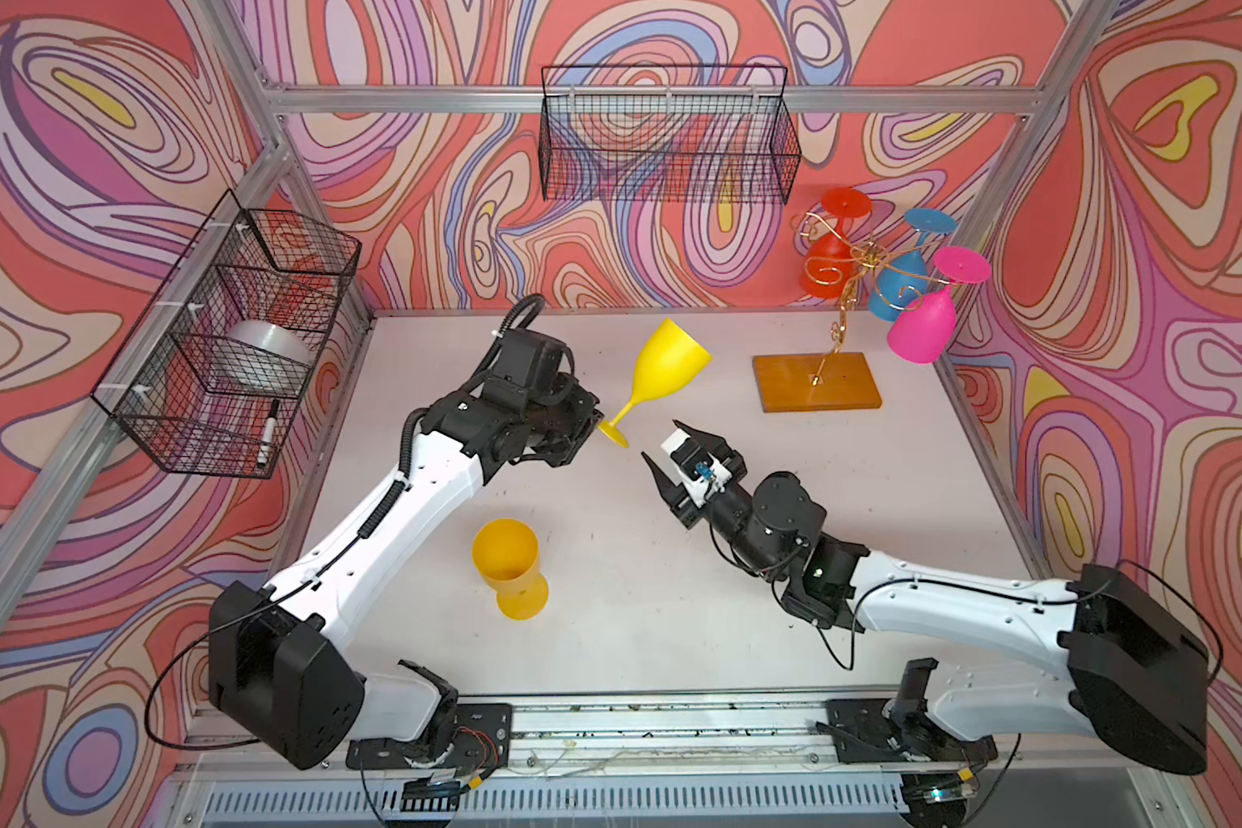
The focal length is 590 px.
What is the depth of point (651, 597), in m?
0.86
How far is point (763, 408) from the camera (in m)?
1.08
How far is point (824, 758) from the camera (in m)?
0.74
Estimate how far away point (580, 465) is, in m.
0.73
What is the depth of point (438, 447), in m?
0.52
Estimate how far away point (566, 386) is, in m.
0.71
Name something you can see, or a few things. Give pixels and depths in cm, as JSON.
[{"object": "magenta wine glass", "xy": [910, 338], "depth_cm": 93.5}, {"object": "orange wooden rack base", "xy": [821, 381], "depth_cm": 110.3}, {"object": "aluminium frame rail base", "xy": [731, 759], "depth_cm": 73.8}]
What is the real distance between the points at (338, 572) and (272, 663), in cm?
6.6
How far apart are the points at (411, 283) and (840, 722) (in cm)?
105.4
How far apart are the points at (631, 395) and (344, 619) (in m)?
0.45
